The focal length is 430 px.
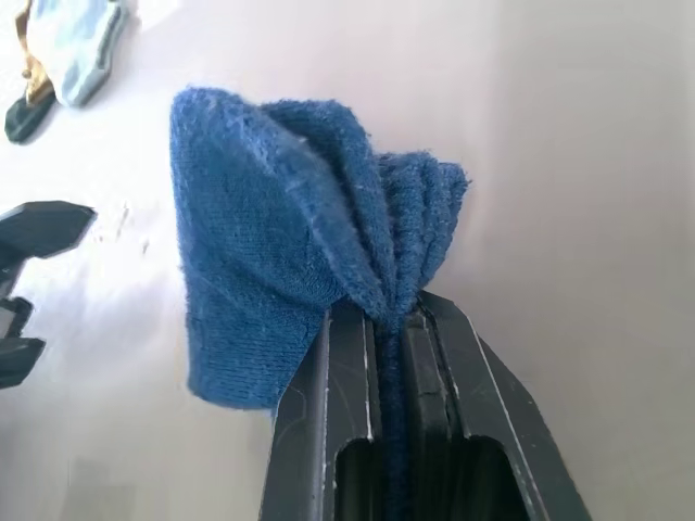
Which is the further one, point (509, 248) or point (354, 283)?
point (509, 248)

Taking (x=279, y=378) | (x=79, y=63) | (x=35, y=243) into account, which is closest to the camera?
(x=279, y=378)

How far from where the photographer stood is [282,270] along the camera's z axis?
10.0 cm

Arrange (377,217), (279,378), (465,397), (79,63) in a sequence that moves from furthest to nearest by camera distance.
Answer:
(79,63)
(279,378)
(377,217)
(465,397)

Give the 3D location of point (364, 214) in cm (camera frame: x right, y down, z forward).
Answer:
(0.4, -0.9, 8.4)

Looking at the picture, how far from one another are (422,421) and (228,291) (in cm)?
6.6

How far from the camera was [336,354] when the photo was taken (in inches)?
2.70

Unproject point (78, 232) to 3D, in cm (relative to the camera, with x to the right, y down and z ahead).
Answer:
(-12.8, -1.4, 20.5)

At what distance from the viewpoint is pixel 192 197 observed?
106 mm

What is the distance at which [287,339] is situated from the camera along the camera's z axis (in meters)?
0.105

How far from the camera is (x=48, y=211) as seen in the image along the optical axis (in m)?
0.201

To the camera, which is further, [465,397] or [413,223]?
[413,223]

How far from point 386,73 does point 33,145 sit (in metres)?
0.387

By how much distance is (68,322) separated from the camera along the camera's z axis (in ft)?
0.826

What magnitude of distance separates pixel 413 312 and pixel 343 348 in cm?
1.8

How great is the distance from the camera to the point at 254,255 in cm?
10.3

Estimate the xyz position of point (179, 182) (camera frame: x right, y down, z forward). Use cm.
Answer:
(-4.1, -2.0, 10.7)

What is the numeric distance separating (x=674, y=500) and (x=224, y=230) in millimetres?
110

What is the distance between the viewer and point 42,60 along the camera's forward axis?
0.379 metres

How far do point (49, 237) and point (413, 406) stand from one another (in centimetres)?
21.0

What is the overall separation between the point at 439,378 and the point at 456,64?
119mm

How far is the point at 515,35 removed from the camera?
13.6cm

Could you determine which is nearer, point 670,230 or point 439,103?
point 670,230
